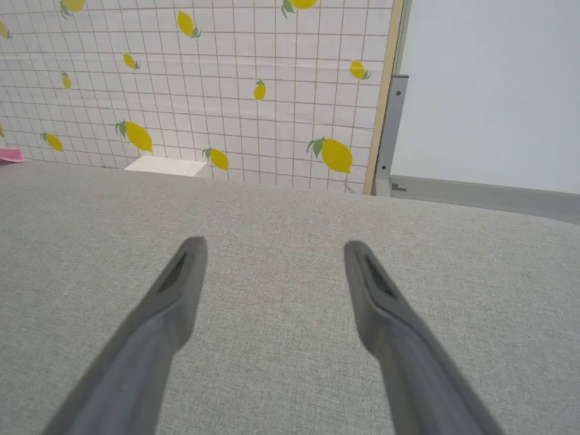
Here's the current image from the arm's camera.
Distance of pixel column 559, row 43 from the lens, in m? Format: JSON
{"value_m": 0.760}
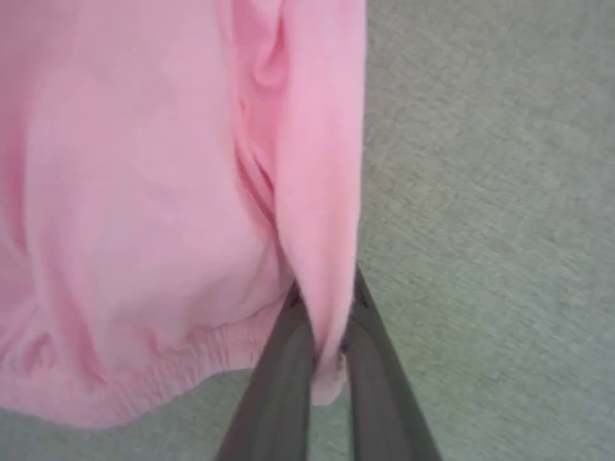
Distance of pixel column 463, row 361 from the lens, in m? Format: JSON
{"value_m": 0.105}
